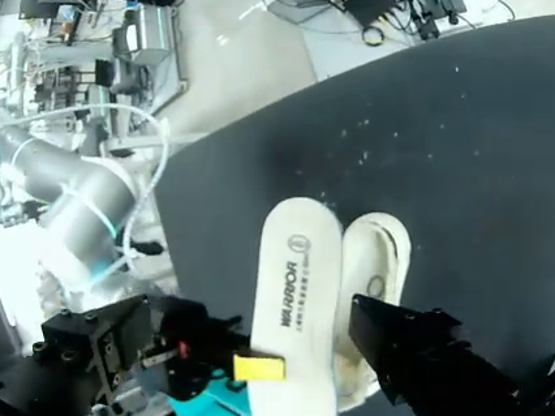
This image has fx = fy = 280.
If I drew a straight line from the point at (85, 5) to the insole @ (293, 314), how long would it be (meters)?
Answer: 2.31 metres
Between the point at (85, 5) and the insole @ (293, 314), which is nearer the lens?
Answer: the insole @ (293, 314)
Could you check which is nearer to the camera, the point at (314, 44) or the point at (142, 14)?
Answer: the point at (314, 44)
Distance from camera: which is greater, the point at (90, 44) or the point at (28, 89)?
Answer: the point at (28, 89)
What depth would a depth sensor at the camera report for the point at (229, 181) (meters)?
Answer: 0.46 metres
Estimate the distance from the camera to the point at (213, 67). Measure in meters.
Answer: 1.47 metres
